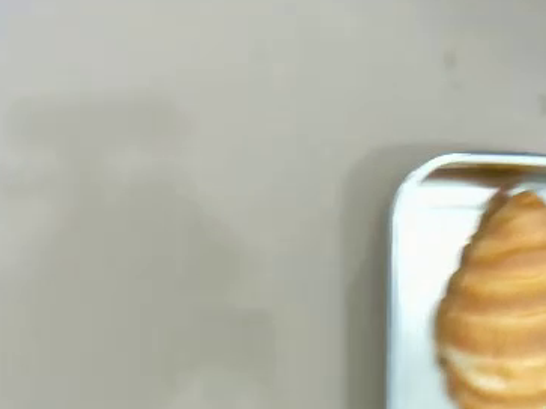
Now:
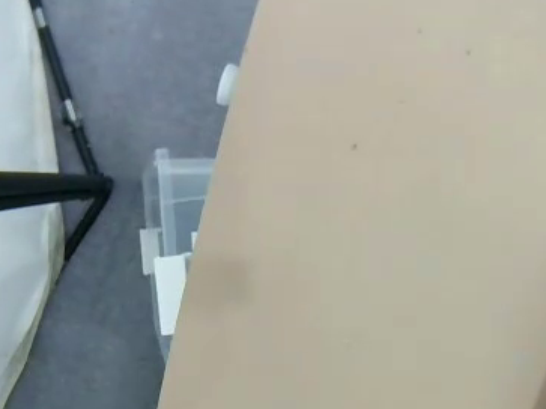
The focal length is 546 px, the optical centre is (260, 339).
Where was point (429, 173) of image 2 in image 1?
[84, 174]
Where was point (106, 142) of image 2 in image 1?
hidden
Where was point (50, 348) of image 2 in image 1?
hidden
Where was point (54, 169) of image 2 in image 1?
out of view
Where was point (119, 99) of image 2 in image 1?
hidden
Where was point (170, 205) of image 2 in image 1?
hidden
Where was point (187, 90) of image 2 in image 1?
hidden
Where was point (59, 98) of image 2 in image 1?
out of view
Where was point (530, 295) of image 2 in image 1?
[277, 268]
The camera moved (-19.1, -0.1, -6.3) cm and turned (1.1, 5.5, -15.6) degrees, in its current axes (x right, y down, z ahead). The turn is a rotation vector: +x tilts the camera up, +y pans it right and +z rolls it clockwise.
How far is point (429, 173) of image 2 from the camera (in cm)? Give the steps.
In image 1: (84, 174)
Lens distortion: too large to triangulate
Depth by eye ~ 31.3 cm
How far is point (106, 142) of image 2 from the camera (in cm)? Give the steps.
In image 1: hidden, so can't triangulate
Depth by eye ~ 104.8 cm
